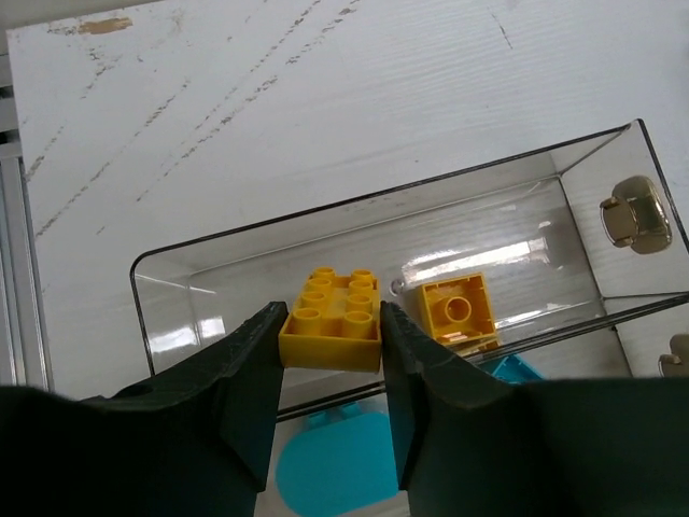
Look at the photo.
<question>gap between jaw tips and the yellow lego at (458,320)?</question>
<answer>Close to 8.8 cm.</answer>
